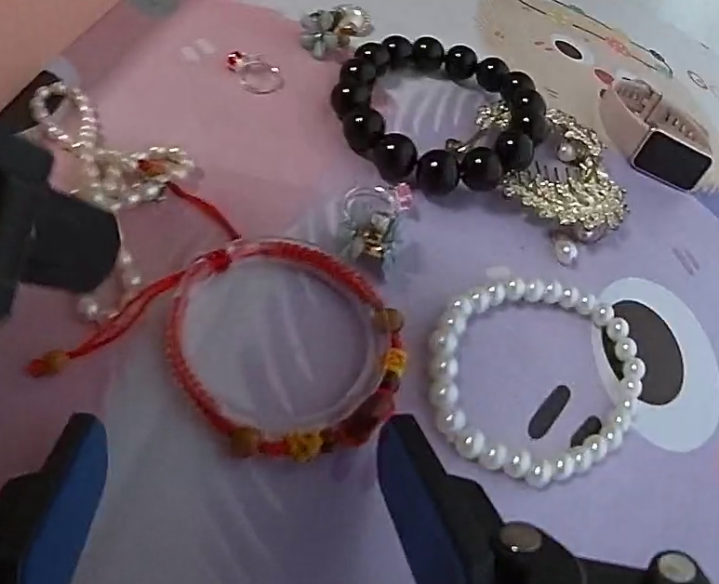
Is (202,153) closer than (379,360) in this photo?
No

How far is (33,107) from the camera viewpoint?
0.17 metres

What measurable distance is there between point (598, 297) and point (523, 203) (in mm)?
43

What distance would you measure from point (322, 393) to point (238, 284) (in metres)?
0.04

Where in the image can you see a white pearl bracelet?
[539,378]

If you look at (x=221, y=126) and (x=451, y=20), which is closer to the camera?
(x=221, y=126)

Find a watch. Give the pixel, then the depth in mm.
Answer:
(662, 137), 228 mm

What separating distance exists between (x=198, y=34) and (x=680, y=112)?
247 mm

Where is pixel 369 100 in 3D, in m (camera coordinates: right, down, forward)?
(0.005, -0.070, 0.202)

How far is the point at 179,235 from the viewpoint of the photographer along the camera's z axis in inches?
6.31

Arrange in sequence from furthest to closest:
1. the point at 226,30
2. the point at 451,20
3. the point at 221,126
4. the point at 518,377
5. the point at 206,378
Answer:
the point at 451,20
the point at 226,30
the point at 221,126
the point at 518,377
the point at 206,378

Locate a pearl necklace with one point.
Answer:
[100, 176]

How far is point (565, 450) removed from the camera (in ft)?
0.51

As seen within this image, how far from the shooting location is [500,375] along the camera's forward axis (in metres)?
0.16

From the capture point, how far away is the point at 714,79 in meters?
0.36

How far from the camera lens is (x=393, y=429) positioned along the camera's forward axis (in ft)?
0.37

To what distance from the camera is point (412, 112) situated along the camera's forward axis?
0.22 m

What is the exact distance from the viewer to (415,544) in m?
0.10

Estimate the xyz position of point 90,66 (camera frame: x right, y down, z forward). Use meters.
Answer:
(-0.103, -0.090, 0.193)

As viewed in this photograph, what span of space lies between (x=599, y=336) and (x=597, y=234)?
4.0 cm

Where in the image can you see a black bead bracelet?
(435,110)

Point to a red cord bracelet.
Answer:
[287,351]
